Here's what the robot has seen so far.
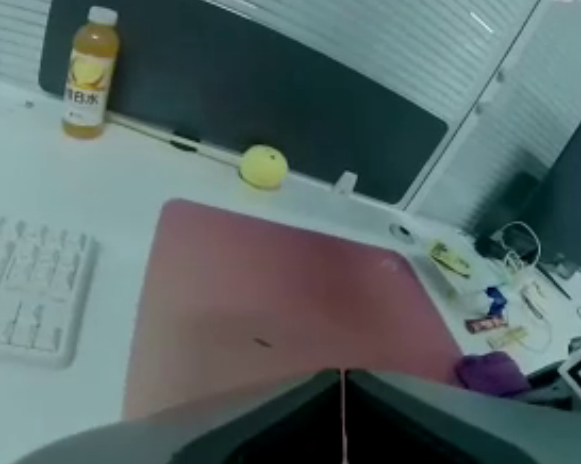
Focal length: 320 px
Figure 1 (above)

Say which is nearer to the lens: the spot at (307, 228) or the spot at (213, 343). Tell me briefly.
The closer one is the spot at (213, 343).
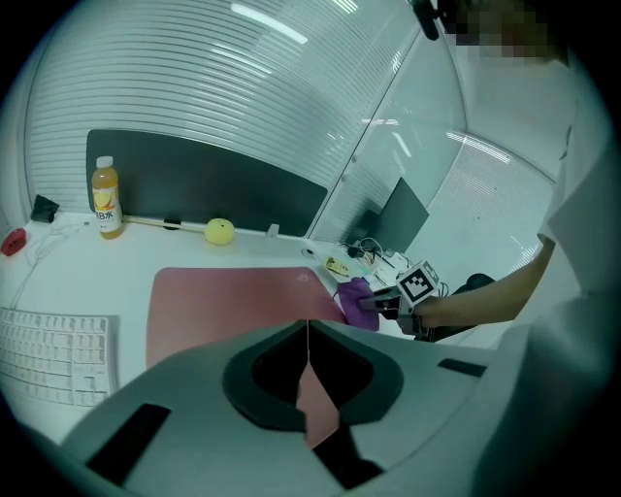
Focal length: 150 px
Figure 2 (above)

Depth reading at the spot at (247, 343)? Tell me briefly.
Maybe 69 millimetres.
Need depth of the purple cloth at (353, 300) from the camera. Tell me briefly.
Approximately 376 millimetres.
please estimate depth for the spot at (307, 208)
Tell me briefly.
Maybe 561 millimetres.
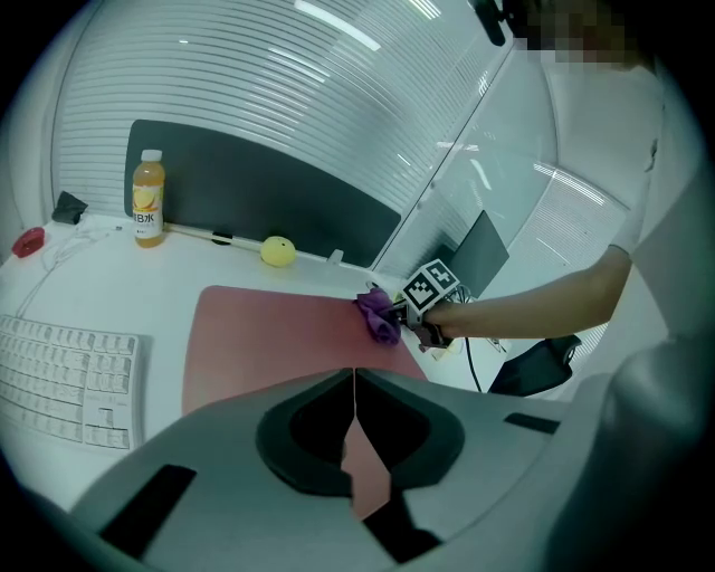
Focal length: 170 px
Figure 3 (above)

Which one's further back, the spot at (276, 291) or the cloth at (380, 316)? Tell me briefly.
The cloth at (380, 316), by depth.
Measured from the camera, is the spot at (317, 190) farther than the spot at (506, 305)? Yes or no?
Yes.
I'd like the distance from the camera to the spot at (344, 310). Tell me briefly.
It's roughly 409 millimetres from the lens.
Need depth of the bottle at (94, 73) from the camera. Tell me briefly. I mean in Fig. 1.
About 406 millimetres from the camera.
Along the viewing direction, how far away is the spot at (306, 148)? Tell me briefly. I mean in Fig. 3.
Roughly 345 millimetres from the viewpoint.
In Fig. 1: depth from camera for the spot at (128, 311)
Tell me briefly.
The spot at (128, 311) sits about 296 millimetres away.
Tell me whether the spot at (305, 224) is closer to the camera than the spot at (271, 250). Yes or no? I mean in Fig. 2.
No.
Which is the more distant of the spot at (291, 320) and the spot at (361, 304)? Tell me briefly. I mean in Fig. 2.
The spot at (361, 304) is farther.
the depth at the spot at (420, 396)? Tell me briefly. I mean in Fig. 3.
Around 66 millimetres.
